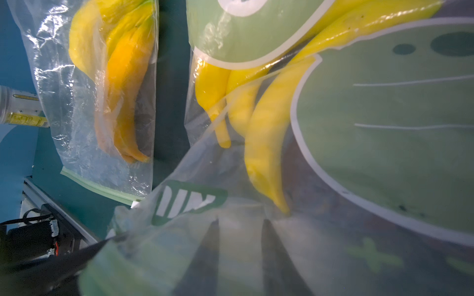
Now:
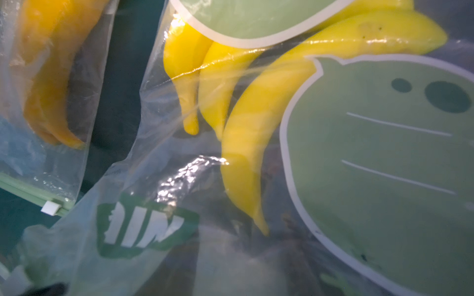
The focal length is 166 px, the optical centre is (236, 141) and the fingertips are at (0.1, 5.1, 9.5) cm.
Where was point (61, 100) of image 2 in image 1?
[132, 130]
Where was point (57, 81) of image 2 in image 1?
[129, 117]
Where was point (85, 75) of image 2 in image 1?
[144, 109]
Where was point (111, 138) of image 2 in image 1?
[165, 150]
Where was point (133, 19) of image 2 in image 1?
[167, 63]
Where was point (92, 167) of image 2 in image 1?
[157, 174]
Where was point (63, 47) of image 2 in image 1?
[130, 94]
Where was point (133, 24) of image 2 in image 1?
[169, 65]
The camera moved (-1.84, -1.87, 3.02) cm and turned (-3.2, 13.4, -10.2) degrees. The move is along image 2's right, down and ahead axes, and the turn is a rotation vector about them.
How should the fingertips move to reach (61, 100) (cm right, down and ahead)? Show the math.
Same point in image 1: (132, 130)
Lens distortion: small
With the camera's turn undone = (132, 130) rotated by (3.2, -13.4, 10.2) degrees = (72, 91)
Disparity in x = 72 - 61 = 11 px
Pixels from centre = 72 - 236 = -164 px
Depth = (focal length * move right - pixels from centre * move ahead) / disparity = (166 * (-1.84) - (-164) * 3.02) / 11 = (-305.44 - (-495.28)) / 11 = 189.84 / 11 = 17.3 cm
Right of the camera ≈ -18.3 cm
Down from the camera ≈ -3.9 cm
Offset = (right, down, depth) - fingertips = (-18.3, -3.9, 17.3) - (0.1, 5.1, 9.5) = (-18.4, -9.0, 7.8) cm
Would the fingertips close on that exact spot? no
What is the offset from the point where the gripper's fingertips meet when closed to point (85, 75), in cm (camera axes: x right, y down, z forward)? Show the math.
Same point in image 1: (144, 109)
Lens distortion: small
With the camera's turn undone = (144, 109) rotated by (3.2, -13.4, 10.2) degrees = (93, 70)
Disparity in x = 93 - 85 = 8 px, too small to triangulate
Estimated depth ≈ 17.7 cm
Right of the camera ≈ -16.1 cm
Down from the camera ≈ -6.5 cm
Offset = (right, down, depth) - fingertips = (-16.1, -6.5, 17.7) - (0.1, 5.1, 9.5) = (-16.2, -11.6, 8.2) cm
Would the fingertips close on that exact spot? no
